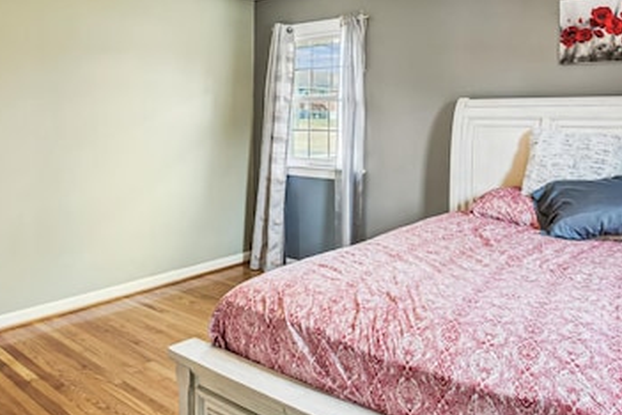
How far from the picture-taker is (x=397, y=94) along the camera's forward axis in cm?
400

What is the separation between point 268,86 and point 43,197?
1941 millimetres

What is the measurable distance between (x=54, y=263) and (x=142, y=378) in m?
1.31

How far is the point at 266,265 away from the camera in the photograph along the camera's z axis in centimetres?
468

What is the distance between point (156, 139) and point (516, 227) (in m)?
2.66

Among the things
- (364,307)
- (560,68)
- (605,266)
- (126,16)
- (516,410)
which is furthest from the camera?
(126,16)

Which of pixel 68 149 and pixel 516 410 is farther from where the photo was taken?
pixel 68 149

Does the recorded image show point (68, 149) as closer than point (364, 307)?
No

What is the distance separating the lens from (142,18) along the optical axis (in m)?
4.03

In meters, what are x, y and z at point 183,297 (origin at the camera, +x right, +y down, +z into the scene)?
(-0.94, 0.65, 4.16)

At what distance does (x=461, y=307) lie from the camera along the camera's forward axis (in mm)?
1629

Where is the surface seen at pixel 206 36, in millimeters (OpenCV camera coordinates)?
(-853, -1391, 4491)

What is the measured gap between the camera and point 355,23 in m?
4.11

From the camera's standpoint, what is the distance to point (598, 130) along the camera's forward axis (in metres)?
3.12

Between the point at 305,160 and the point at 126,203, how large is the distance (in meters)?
1.46

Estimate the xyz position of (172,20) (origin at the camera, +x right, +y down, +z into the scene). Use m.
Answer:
(-1.06, -1.44, 4.23)

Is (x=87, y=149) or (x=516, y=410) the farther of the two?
(x=87, y=149)

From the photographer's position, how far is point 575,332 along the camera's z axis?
1.45 m

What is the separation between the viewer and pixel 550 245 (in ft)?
8.20

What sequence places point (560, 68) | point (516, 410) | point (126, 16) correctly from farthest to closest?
point (126, 16) > point (560, 68) > point (516, 410)

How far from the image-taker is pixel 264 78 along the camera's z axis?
484 centimetres

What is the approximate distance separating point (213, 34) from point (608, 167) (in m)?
3.06

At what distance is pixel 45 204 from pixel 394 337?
2931 mm
